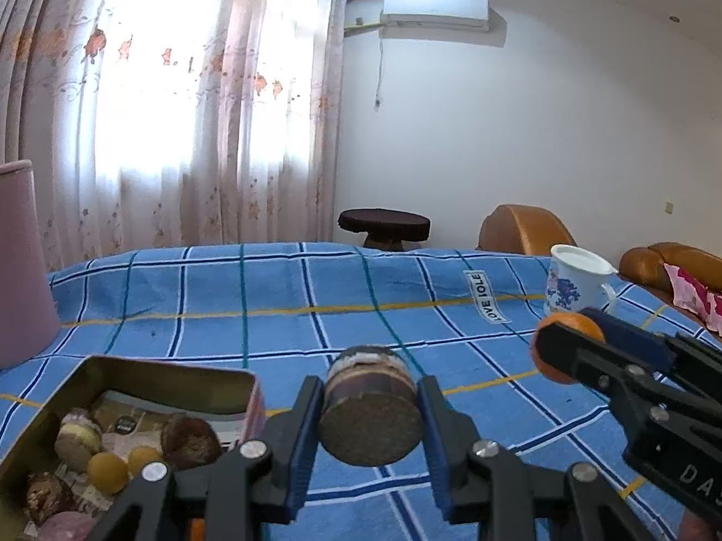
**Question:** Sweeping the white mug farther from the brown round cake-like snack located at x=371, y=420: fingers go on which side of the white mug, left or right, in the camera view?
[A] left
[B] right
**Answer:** [A]

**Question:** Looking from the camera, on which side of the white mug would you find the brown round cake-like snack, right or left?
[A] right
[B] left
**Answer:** [B]

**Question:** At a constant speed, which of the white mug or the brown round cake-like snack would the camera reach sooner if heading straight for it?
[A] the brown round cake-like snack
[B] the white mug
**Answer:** [A]

